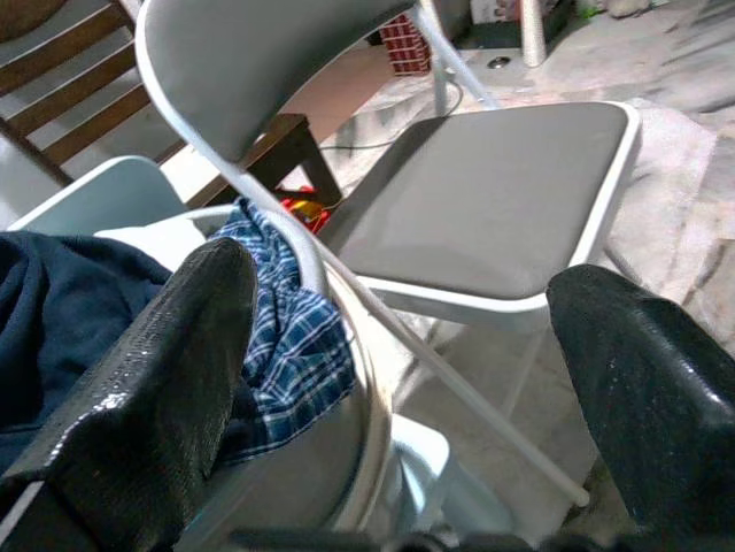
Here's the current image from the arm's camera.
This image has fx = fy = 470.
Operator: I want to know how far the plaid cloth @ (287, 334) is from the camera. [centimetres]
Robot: 25.0 centimetres.
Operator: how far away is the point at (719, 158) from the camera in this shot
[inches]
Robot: I'd say 40.0 inches.
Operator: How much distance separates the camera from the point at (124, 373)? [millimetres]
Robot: I'd estimate 60 millimetres.
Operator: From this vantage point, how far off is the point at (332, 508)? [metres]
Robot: It's roughly 0.315 metres from the lens.
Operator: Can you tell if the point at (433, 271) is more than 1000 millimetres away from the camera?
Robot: No.
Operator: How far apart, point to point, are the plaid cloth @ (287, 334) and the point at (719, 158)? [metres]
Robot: Roughly 1.155 metres in a straight line.
